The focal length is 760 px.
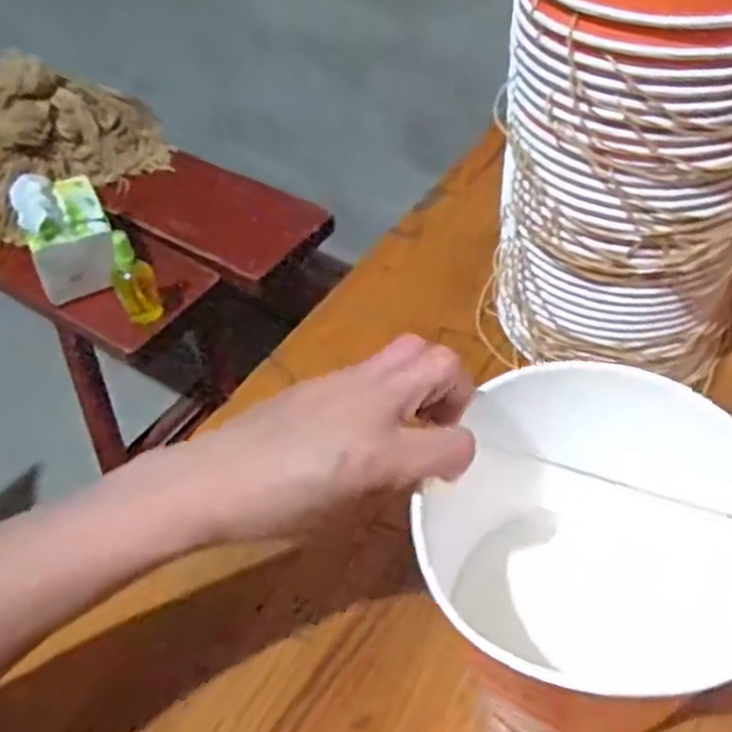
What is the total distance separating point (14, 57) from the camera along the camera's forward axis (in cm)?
103.2

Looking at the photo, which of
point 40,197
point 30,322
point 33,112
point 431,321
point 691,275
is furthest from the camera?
point 30,322

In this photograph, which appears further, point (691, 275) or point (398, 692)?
point (691, 275)

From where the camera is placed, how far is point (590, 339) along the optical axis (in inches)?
20.00

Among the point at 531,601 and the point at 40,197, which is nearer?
the point at 531,601

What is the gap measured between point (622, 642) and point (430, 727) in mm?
113

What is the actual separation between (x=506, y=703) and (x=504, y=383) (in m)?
0.178

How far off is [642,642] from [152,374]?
699mm

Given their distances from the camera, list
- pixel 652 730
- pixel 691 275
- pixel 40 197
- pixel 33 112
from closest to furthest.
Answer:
pixel 652 730, pixel 691 275, pixel 40 197, pixel 33 112

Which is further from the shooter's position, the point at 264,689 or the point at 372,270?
the point at 372,270

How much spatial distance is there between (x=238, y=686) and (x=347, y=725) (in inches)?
2.58

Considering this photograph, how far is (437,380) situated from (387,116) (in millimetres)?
837

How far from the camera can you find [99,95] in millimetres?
1097

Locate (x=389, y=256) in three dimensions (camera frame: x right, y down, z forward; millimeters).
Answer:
(21, -96, 661)

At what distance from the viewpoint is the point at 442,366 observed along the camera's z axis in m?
0.327

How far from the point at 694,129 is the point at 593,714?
1.036 feet

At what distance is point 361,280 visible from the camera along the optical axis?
0.639 meters

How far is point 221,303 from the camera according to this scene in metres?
0.976

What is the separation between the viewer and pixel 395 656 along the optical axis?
0.440 metres

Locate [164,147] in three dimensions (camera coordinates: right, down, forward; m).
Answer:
(-0.305, -0.334, 1.158)

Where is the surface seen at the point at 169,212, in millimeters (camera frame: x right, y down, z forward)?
(-272, -214, 1062)

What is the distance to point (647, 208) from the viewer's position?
424 millimetres

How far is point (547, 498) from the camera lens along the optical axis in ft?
1.515
